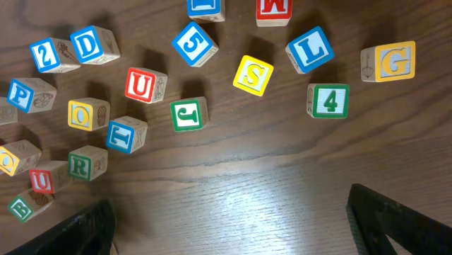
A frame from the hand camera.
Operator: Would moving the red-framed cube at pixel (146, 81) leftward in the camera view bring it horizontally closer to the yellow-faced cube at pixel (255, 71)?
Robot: no
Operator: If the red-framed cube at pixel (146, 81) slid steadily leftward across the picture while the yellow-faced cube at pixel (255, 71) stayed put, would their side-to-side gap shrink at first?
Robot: no
